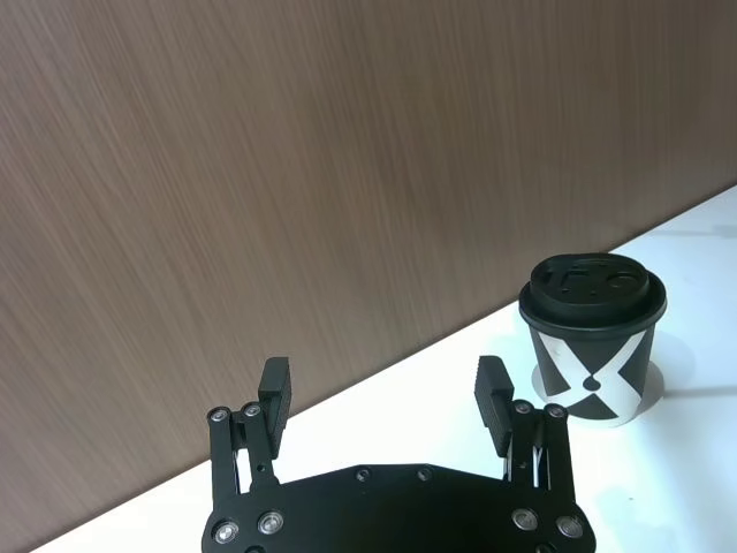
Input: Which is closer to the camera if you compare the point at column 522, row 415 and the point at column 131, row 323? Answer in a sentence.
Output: Weighing the point at column 522, row 415 against the point at column 131, row 323 for camera distance, the nearer is the point at column 522, row 415.
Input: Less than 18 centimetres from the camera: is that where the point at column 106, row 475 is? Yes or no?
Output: No
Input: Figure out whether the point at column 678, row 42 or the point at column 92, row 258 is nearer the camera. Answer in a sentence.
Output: Between the point at column 92, row 258 and the point at column 678, row 42, the one that comes first in depth is the point at column 92, row 258.
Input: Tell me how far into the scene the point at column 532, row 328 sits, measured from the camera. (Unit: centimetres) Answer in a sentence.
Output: The range from the camera to the point at column 532, row 328 is 30.5 centimetres.
